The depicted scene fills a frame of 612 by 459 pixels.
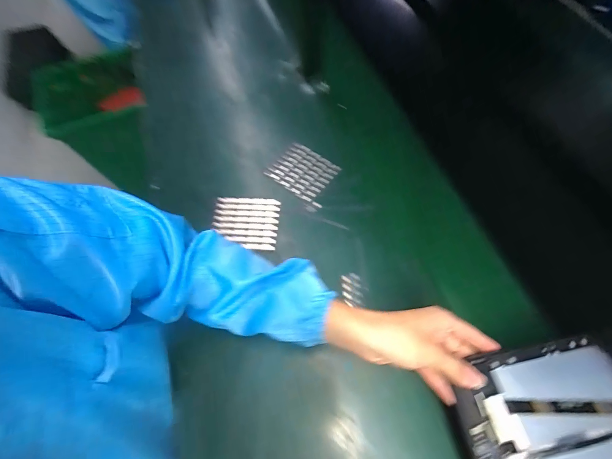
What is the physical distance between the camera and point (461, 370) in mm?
304

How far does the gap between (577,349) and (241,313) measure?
37.4cm

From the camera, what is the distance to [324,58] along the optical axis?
1.07 metres

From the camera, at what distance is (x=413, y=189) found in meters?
0.54

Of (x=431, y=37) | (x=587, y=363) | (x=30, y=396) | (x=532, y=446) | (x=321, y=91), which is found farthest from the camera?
(x=431, y=37)

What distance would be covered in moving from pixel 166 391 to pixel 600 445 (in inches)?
18.15

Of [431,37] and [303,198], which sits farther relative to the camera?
[431,37]

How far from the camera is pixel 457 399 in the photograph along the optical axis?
1.044ft

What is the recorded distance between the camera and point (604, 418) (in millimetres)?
302

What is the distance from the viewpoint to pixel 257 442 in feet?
1.43

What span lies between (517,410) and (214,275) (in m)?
0.35

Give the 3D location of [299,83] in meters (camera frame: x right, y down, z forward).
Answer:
(-0.014, -0.317, 0.645)

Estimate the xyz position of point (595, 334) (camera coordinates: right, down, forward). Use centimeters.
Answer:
(32.8, 11.9, 33.7)

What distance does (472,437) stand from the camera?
0.957 ft

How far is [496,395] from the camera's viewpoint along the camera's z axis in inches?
12.21

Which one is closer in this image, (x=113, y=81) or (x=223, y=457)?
(x=223, y=457)

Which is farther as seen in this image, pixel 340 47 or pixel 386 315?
pixel 340 47

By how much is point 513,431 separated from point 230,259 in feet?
1.12

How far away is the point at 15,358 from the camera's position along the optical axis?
193 millimetres

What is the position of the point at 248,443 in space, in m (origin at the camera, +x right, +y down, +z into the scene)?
(-0.083, 0.311, 0.434)

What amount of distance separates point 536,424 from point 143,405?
1.312ft

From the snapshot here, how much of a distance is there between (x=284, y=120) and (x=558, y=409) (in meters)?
0.66

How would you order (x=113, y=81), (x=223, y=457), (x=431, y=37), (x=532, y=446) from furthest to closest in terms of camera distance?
1. (x=113, y=81)
2. (x=431, y=37)
3. (x=223, y=457)
4. (x=532, y=446)
